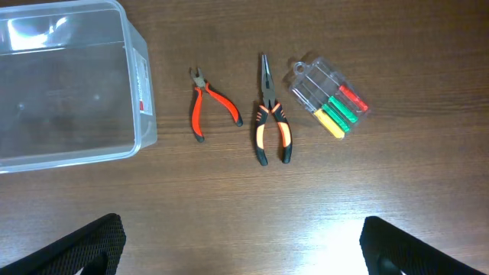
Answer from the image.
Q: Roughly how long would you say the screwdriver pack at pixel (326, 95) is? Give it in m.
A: 0.135
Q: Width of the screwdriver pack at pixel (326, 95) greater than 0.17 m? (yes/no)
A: No
